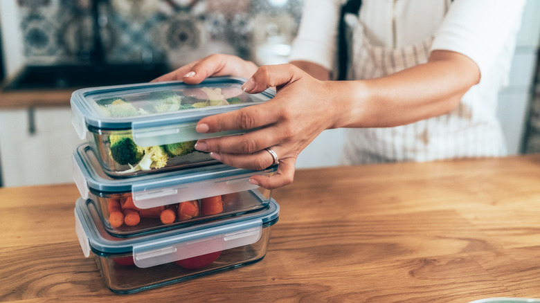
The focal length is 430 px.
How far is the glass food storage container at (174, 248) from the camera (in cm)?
63.5
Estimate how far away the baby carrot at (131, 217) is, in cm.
59.2
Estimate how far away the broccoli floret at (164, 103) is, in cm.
63.7
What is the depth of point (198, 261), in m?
0.657
